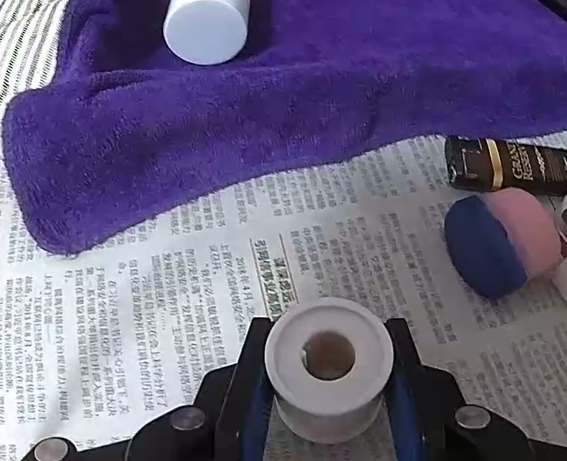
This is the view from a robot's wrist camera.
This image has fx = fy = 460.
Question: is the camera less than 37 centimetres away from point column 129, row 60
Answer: yes

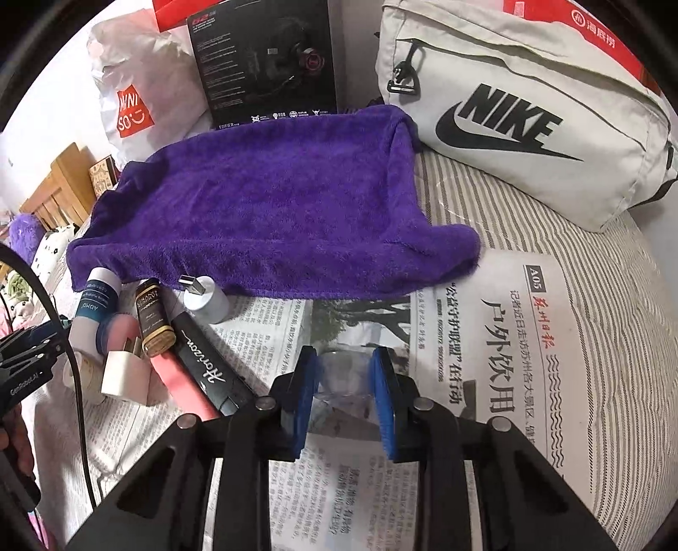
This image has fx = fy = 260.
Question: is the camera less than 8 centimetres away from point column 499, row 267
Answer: no

